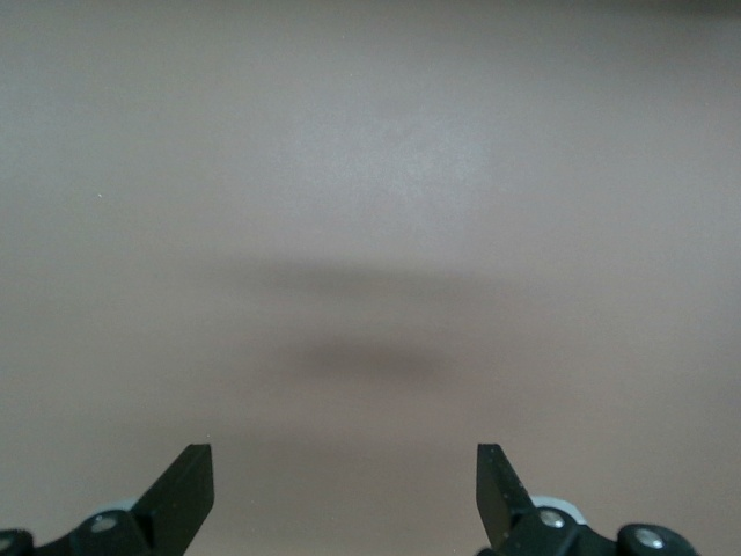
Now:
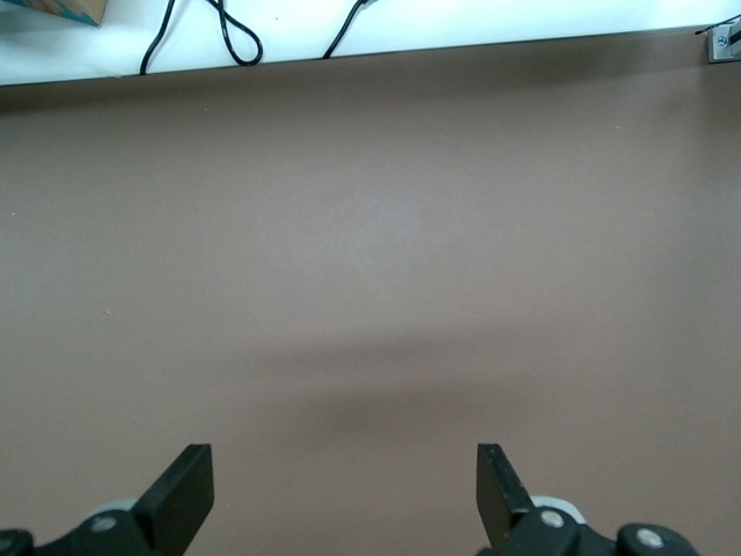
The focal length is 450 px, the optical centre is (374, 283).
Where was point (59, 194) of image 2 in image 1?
[51, 33]
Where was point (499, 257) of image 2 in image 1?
[573, 221]
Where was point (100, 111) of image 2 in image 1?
out of view
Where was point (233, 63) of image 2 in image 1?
out of view
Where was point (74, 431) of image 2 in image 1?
[46, 324]
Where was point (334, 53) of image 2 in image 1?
out of view
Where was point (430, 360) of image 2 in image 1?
[464, 324]
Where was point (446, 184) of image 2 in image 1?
[531, 118]
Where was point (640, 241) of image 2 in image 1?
out of view
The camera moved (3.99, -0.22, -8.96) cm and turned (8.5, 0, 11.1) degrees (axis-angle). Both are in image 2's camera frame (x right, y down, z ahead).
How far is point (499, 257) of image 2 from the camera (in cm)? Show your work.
Same point in image 1: (573, 221)
Lens distortion: small
With the camera's turn undone = (573, 221) rotated by (-8.5, 0, -11.1) degrees = (561, 251)
Shift in x = 561 - 499 = 62 px
Pixels from centre = 561 - 374 = 187 px
Depth = (focal length × move right - pixels from centre × move ahead) / shift = (450 × 3.99 - 187 × (-8.96)) / 62 = (1795.5 - (-1675.52)) / 62 = 3471.02 / 62 = 56.0 cm
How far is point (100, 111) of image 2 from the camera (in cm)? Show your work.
Same point in image 1: out of view, so can't triangulate
Depth by eye ≈ 56.2 cm
